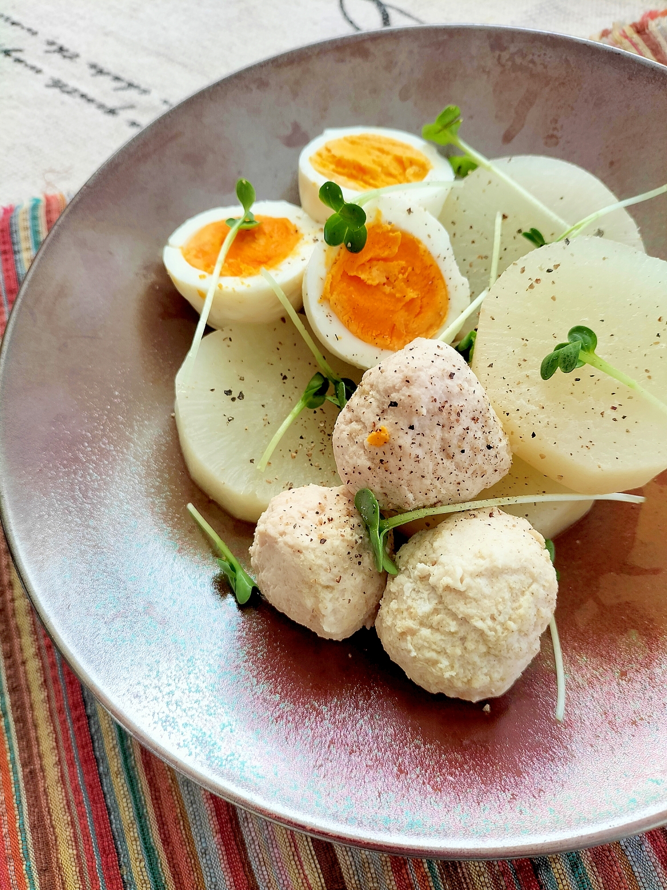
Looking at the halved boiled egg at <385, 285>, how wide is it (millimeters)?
40 millimeters

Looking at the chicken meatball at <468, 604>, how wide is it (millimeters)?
45 millimeters

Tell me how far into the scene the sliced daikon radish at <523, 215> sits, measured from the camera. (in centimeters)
27.6 centimeters

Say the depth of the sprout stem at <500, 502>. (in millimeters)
233 millimeters

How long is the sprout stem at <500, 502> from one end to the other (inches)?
2.5 inches

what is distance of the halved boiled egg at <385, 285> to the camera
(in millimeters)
261 millimeters

